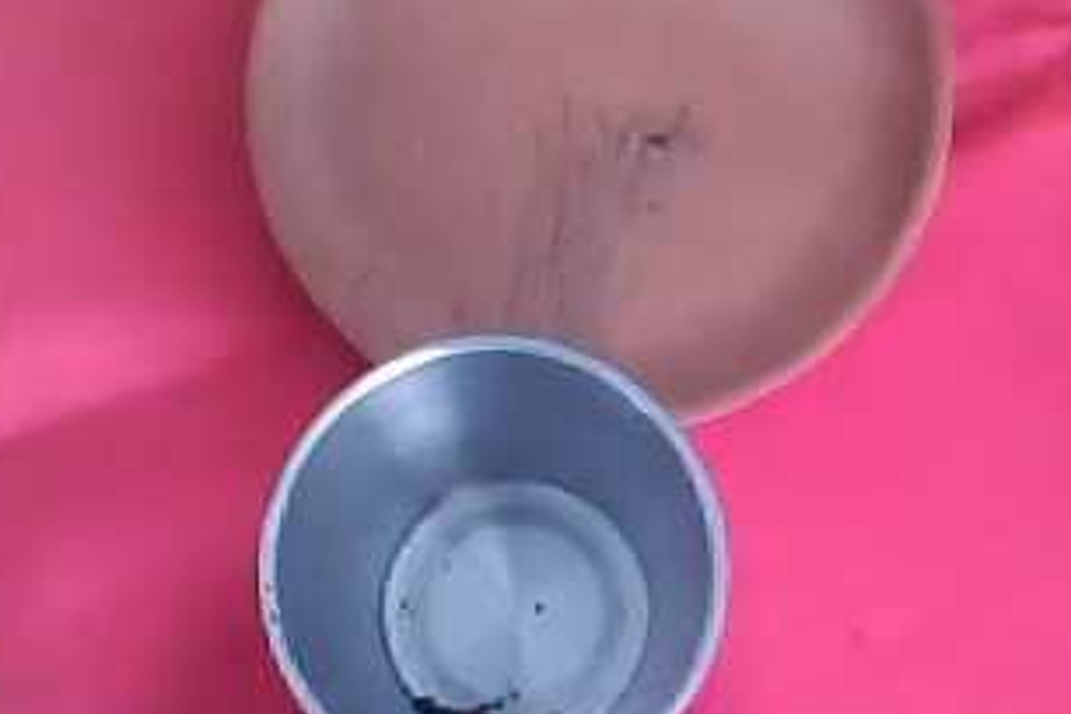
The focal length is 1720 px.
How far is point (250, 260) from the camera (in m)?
0.378
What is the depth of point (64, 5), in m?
0.392
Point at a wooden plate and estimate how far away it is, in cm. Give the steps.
Position in the image: (603, 50)
Edges: (261, 14), (946, 138)
Apparent size = sqrt((946 - 261)**2 + (138 - 14)**2) = 696 px
Real size ~ 14.9 cm
Distance from the camera = focal length * real size / apparent size = 1720 * 14.9 / 696 = 36.8 cm
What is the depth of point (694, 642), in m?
0.284
